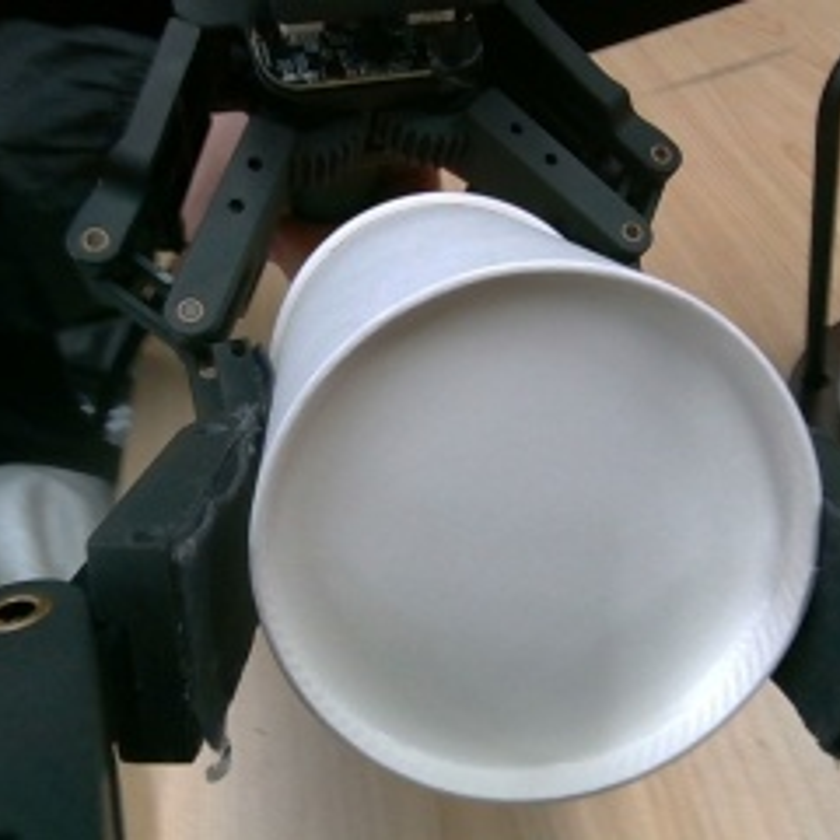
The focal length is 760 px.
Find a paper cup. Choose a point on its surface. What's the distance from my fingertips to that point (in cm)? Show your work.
Where the fingertips would meet: at (489, 463), depth ≈ 11.2 cm
Paper cup: at (540, 495), depth ≈ 7.5 cm
Forward = object depth - fingertip depth = 7.5 - 11.2 = -3.7 cm
Right of the fingertips ≈ 0.2 cm
Down from the fingertips ≈ 0.1 cm
Total distance = √(forward² + right² + down²) = √((-3.7)² + 0.2² + 0.1²) = 3.7 cm
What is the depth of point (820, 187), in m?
0.210
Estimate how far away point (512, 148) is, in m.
0.162
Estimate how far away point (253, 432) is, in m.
0.089
